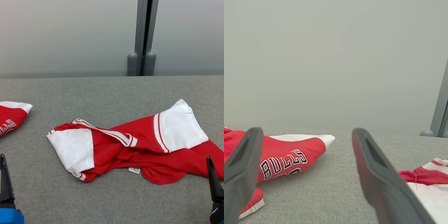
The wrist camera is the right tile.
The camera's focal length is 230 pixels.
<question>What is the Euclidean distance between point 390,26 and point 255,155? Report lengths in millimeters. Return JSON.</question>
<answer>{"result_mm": 631}</answer>
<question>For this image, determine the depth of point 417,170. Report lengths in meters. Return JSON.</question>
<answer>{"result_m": 0.29}</answer>
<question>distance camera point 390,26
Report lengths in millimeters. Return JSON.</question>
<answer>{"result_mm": 642}</answer>
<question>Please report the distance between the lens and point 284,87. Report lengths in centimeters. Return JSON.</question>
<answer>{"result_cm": 73}</answer>
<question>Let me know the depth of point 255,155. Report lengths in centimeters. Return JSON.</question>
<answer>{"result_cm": 9}</answer>
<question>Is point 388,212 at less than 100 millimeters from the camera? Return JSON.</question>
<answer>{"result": true}</answer>
